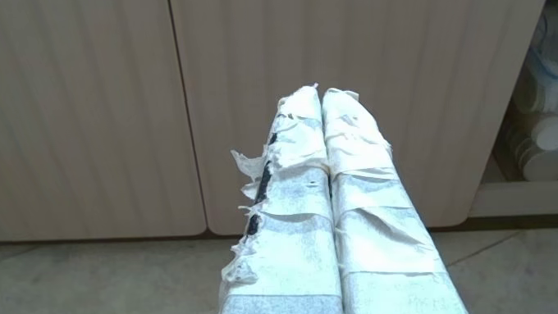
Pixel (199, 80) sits 65 centimeters from the camera.
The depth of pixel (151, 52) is 62 centimeters.
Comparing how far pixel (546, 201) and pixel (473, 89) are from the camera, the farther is pixel (546, 201).
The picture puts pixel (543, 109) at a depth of 79 centimeters.
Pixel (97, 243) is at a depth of 92 centimeters.
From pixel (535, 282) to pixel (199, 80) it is 62 centimeters.
